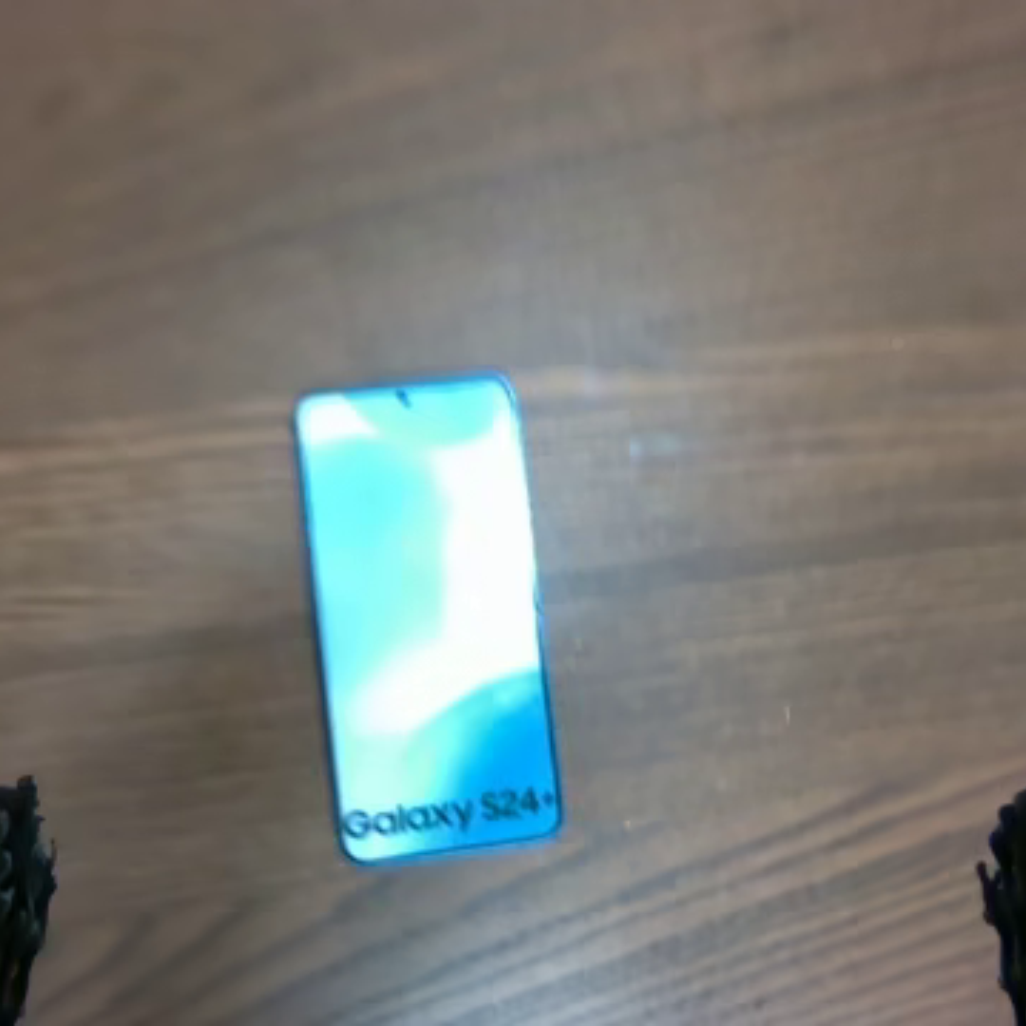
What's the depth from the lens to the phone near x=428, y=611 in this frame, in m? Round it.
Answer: 0.31 metres
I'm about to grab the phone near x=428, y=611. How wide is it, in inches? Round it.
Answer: 3 inches
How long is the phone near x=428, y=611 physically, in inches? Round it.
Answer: 6 inches
